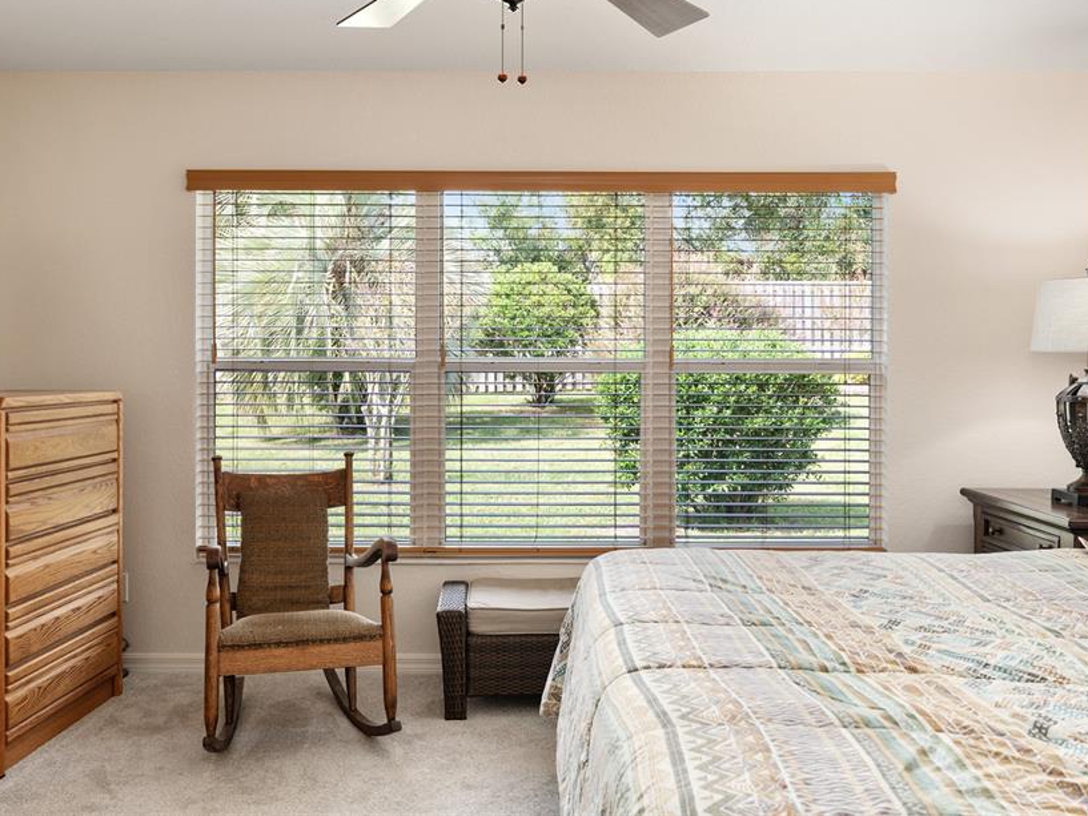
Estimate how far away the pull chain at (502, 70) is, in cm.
207.0
